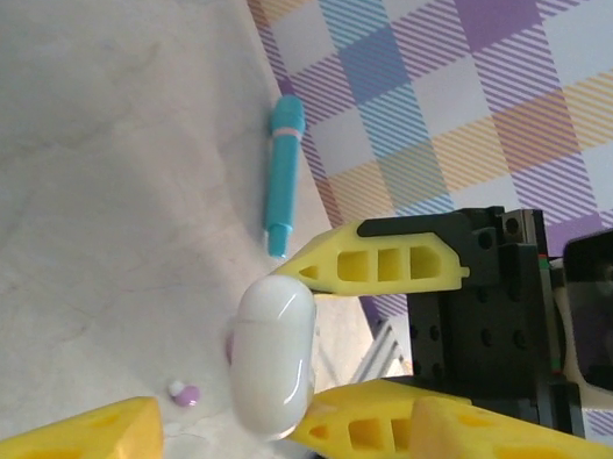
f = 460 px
Any idea how far the spot at pixel (403,165) is from the lilac earbud at (187,395)?
Answer:
~498 mm
For this image, determine the depth of the lilac earbud at (187,395).
Answer:
~359 mm
which one is more distant the spot at pixel (403,165) or the spot at pixel (141,377)
Answer:
the spot at pixel (403,165)
So how far away from us is the spot at pixel (556,415) in this picture?
Answer:
~158 mm
Estimate the true distance between the spot at pixel (412,136) and the spot at pixel (556,415).
Answer:
~592 mm
What's the depth to the spot at pixel (417,250)?
Answer:
~158 mm
Quick sanity check: the spot at pixel (412,136) more than 300 mm out from the camera?
Answer:
yes
how far away is the spot at pixel (97,215) from the camera in this shot
Answer:
~342 mm
